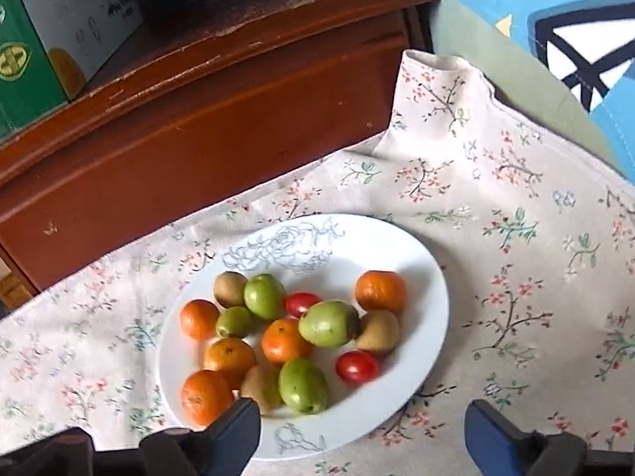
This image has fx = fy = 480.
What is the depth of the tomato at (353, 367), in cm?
27.7
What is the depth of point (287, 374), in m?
0.274
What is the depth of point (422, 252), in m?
0.336
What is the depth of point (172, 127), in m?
0.370
